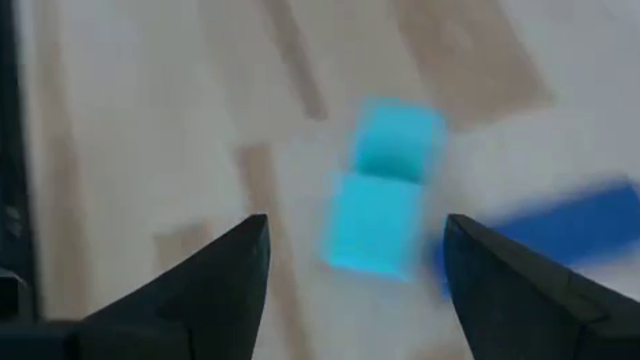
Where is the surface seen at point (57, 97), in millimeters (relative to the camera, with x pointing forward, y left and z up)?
(219, 133, 42)

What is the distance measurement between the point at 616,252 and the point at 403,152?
77 millimetres

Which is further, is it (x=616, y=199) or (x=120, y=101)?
(x=120, y=101)

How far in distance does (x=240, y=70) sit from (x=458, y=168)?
4.20 inches

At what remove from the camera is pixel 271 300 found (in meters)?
0.17

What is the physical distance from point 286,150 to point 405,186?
0.198ft

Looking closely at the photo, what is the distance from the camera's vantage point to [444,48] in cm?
18.7

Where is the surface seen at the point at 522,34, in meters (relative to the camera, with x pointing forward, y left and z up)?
(0.182, -0.085, 0.061)

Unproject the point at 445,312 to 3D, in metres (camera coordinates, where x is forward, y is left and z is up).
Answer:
(0.162, -0.046, -0.048)

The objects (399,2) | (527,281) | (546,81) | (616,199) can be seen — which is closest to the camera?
(527,281)

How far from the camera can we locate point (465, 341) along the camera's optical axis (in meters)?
0.16

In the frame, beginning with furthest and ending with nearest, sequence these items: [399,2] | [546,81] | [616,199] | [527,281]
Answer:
[399,2]
[546,81]
[616,199]
[527,281]

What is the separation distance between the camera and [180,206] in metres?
0.19

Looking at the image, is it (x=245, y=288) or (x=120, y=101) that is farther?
(x=120, y=101)

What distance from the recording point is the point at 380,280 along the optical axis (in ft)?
0.55

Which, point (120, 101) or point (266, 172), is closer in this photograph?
point (266, 172)

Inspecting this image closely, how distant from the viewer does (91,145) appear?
0.680 ft

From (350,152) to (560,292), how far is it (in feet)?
0.40

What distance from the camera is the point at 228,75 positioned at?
0.667 feet

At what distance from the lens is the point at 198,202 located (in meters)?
0.19

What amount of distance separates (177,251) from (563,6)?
0.632 feet

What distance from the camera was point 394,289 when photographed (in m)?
0.17

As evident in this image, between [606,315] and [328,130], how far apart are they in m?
0.14
